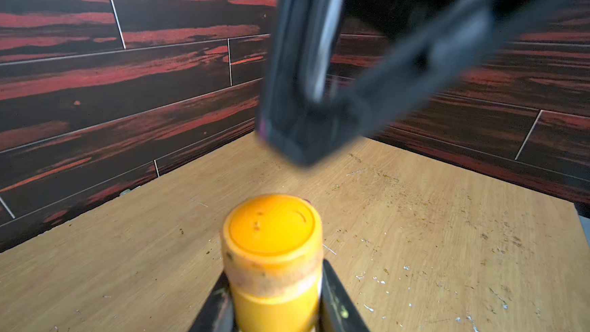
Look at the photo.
The span of the round ribbed orange plastic lid from edge to edge is 2.7 cm.
The round ribbed orange plastic lid lies at roughly 7.1 cm from the camera.
